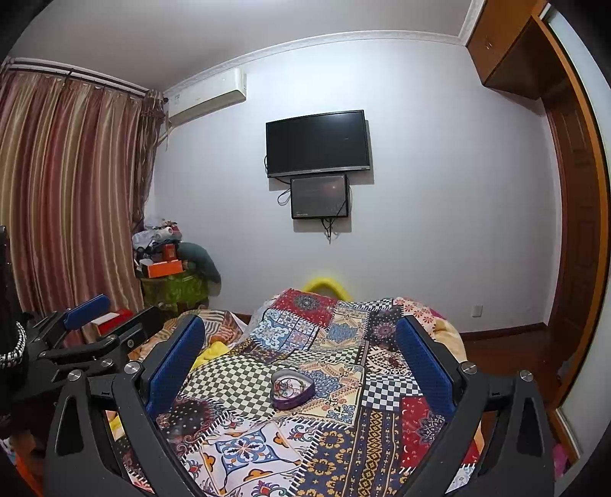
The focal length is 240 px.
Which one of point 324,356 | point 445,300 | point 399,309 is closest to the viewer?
point 324,356

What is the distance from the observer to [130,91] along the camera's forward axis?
1501mm

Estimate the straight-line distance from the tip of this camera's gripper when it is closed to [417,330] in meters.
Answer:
0.064

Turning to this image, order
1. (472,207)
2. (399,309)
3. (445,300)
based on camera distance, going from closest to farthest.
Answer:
(399,309) → (472,207) → (445,300)

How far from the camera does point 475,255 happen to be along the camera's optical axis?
134.3 centimetres

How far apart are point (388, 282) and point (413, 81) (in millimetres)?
1548

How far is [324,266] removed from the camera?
1.694 metres

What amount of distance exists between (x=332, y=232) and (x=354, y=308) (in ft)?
2.553

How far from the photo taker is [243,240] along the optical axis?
6.073 ft

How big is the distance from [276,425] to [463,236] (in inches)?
64.00

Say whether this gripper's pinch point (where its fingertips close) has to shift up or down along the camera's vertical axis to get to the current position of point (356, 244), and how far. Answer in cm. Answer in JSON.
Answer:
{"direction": "up", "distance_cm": 9.8}

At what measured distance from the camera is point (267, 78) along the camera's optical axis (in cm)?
158.7

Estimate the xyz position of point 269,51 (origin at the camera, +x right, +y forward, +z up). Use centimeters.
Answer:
(-24.7, 151.3, 178.3)

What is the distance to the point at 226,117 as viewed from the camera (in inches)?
68.94

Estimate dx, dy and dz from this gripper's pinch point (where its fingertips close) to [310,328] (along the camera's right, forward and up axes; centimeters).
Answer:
(4.7, 71.4, -24.1)

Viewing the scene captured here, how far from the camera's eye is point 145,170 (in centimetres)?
190.4

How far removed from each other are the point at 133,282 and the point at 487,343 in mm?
2952

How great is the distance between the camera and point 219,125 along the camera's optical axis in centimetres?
178.0

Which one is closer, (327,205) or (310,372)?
(310,372)

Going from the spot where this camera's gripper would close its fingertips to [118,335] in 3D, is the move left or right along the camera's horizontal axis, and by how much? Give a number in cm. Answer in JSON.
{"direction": "left", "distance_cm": 11.0}

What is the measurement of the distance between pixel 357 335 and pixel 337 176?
1.060 metres

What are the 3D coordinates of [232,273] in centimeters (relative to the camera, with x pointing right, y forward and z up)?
(-54.9, 192.9, -17.3)

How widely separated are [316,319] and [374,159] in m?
1.158

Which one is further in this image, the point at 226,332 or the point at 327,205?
the point at 327,205

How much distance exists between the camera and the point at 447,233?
54.75 inches

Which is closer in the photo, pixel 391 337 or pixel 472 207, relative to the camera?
pixel 391 337

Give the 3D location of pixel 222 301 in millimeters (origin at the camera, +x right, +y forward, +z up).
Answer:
(-673, 2008, -429)
